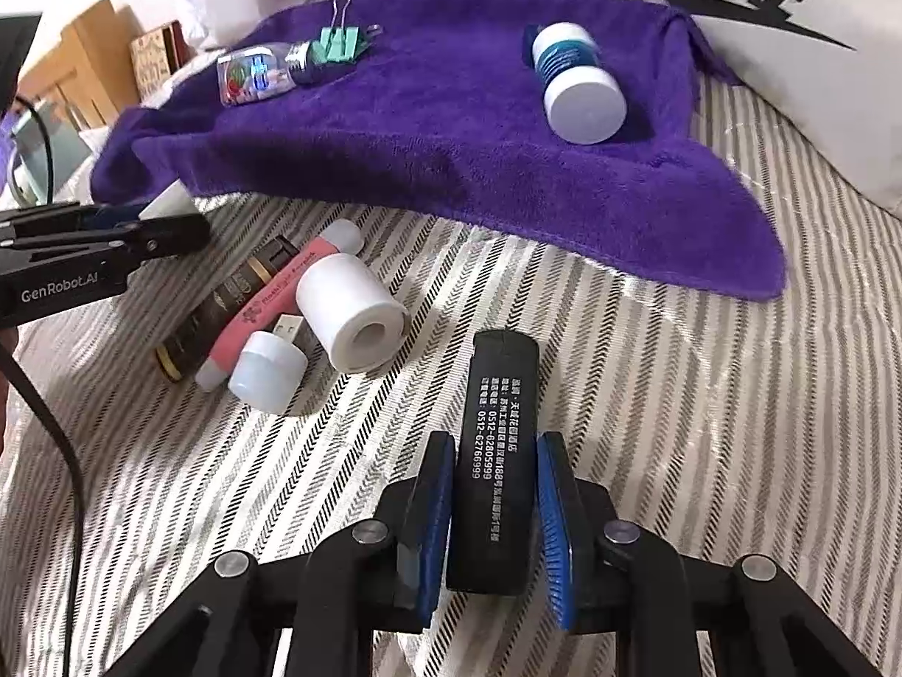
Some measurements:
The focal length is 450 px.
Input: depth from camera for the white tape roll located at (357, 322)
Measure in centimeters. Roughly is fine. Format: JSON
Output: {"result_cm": 13}
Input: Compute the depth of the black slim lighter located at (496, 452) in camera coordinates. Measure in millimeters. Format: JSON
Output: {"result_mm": 114}
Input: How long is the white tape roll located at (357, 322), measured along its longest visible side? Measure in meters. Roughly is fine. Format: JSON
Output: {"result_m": 0.04}
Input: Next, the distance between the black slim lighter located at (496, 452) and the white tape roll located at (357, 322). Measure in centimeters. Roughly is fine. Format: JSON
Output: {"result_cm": 6}
